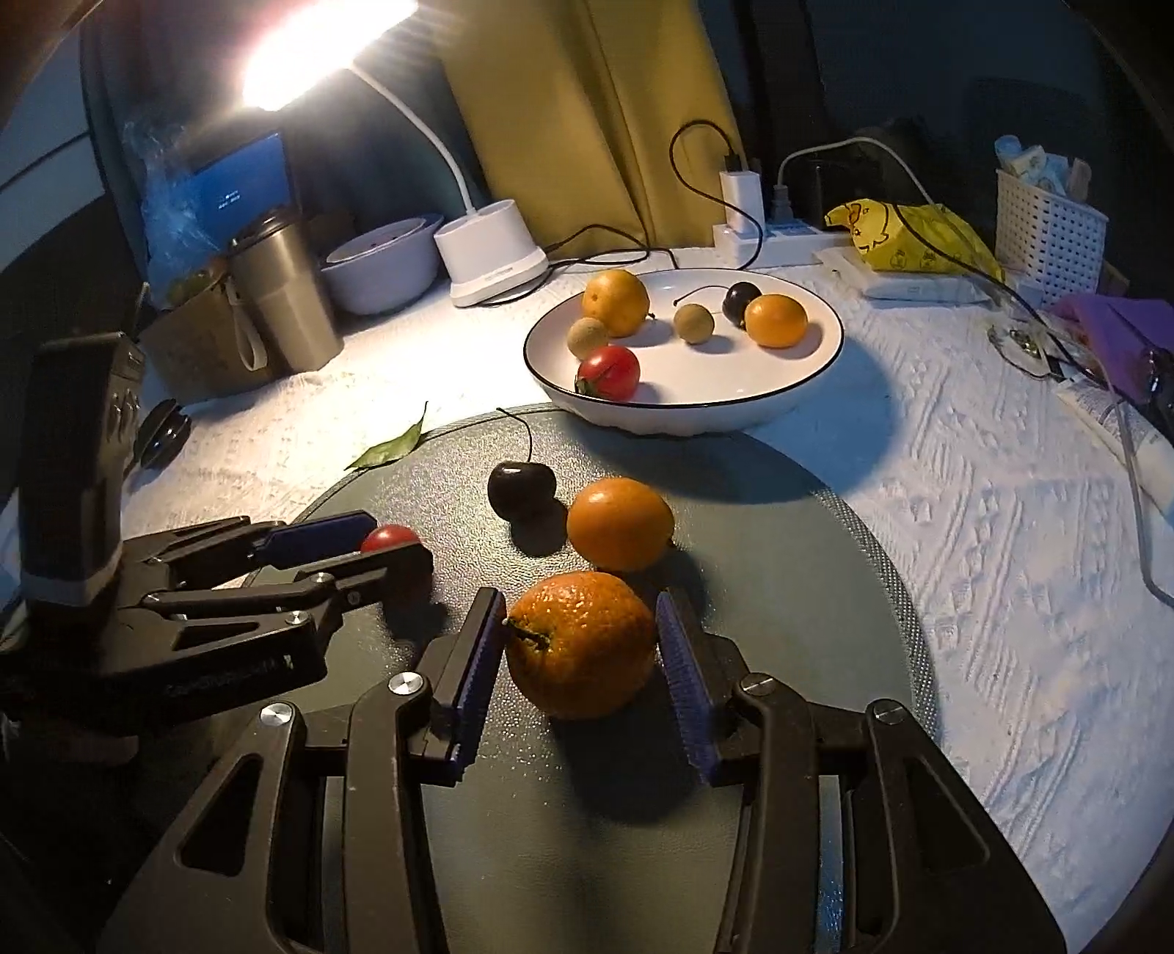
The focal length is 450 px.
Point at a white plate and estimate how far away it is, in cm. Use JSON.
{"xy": [734, 418], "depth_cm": 17.7}
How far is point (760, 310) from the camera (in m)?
0.226
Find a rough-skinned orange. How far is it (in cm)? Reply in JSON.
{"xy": [580, 646], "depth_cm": 10.7}
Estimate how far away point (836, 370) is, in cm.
22.3
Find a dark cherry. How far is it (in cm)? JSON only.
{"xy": [522, 488], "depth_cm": 17.9}
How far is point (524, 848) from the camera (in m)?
0.100
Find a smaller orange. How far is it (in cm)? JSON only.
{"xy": [621, 523], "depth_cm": 14.5}
